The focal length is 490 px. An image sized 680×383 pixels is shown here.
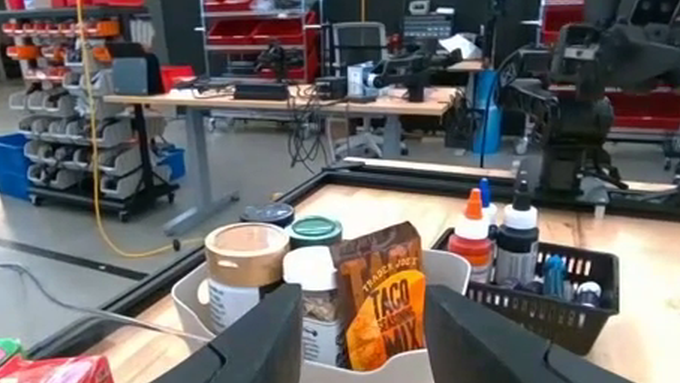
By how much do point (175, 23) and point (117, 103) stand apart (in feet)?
9.187

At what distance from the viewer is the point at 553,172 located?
2.325 ft

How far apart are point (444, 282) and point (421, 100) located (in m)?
1.877

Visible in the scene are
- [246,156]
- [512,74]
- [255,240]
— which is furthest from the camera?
[246,156]

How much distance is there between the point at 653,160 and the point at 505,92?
3.919 m

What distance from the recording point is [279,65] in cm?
295.6

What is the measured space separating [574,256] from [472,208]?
0.407ft

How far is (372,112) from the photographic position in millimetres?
2110

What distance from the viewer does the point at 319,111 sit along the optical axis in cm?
220.0

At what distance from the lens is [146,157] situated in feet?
10.000

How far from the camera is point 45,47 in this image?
2833 mm

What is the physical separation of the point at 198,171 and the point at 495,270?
277.4 cm

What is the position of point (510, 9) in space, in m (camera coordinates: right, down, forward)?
(1.435, -1.536, 4.268)

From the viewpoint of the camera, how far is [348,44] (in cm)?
380.0

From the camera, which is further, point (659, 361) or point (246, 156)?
point (246, 156)

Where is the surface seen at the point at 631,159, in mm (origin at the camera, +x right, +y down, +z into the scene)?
(2410, -261, 4115)

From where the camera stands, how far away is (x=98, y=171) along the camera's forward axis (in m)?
2.869

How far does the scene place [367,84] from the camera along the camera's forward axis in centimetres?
217.7

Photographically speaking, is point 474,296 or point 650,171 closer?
point 474,296

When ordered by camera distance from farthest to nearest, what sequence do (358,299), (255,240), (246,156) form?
(246,156), (255,240), (358,299)

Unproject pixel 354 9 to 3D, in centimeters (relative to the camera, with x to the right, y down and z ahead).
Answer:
(12.4, -168.5, 463.8)

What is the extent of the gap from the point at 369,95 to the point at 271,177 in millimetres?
1727

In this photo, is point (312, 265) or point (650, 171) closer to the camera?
point (312, 265)
